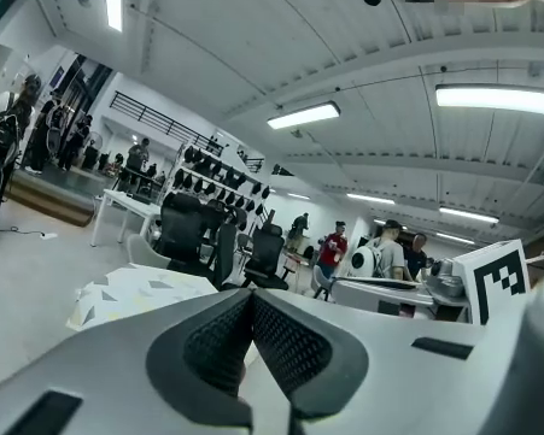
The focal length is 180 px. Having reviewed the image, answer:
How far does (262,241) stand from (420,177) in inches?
128.10

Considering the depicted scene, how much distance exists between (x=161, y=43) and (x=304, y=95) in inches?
86.07

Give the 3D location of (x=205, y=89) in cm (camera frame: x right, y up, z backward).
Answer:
(-114.5, 224.9, -261.8)

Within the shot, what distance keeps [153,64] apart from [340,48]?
292.4 centimetres

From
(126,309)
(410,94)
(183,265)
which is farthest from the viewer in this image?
(410,94)

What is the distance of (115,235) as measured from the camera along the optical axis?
2.316m

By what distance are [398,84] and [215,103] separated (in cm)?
302.9

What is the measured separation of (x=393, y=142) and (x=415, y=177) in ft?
4.044

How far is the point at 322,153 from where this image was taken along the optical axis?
12.470 feet

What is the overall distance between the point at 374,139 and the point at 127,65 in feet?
14.690

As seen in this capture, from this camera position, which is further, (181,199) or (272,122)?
(272,122)

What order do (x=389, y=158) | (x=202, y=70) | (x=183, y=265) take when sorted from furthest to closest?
(x=389, y=158)
(x=202, y=70)
(x=183, y=265)

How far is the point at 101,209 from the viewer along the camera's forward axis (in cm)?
168.7

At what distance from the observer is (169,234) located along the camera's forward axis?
5.681 feet

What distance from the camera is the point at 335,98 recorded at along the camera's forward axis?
1998 mm

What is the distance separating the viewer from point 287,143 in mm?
3928

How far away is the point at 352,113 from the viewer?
85.68 inches

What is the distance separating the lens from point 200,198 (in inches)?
121.89

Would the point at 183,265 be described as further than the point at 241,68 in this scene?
No

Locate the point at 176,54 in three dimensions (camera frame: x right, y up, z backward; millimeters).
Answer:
(-1332, 2321, -1798)

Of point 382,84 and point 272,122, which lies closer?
point 382,84

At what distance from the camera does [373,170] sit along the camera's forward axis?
357.6 centimetres

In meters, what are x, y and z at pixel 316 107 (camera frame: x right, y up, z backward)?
(0.525, 1.228, -1.824)
